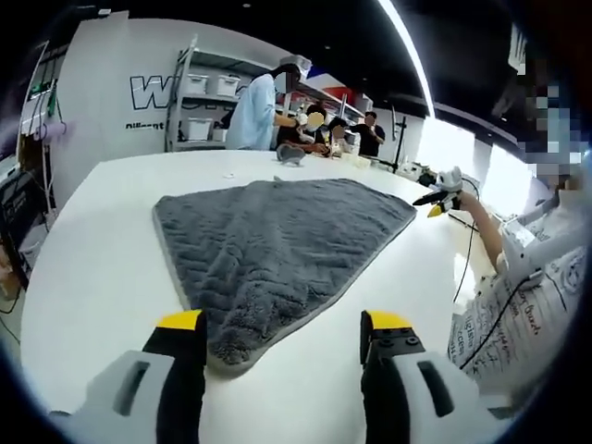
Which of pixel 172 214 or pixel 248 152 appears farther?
pixel 248 152

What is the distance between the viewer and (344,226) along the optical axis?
1.091 ft

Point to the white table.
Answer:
(102, 259)

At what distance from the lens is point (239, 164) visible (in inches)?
28.12

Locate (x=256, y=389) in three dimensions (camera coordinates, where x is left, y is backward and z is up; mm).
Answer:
(22, -92, -109)

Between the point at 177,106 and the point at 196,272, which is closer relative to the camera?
the point at 196,272

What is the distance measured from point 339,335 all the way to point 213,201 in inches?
11.24

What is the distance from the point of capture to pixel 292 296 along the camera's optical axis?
0.154 meters

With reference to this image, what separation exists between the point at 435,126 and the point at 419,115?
584 mm

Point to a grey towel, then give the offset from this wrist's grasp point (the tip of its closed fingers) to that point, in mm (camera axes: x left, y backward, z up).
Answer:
[277, 240], offset (14, -122, 29)

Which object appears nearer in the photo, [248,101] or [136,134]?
[248,101]

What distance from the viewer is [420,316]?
6.50 inches

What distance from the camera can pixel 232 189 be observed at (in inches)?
15.25

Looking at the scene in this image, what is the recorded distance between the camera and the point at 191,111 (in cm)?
203.8

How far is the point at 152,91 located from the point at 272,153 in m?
2.003

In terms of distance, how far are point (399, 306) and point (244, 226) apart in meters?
0.220

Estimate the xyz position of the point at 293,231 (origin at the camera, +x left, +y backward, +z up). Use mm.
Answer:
(-4, -279, -11)

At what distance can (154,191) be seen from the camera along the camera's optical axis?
1.159 feet

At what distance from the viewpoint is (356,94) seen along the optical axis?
4340 millimetres
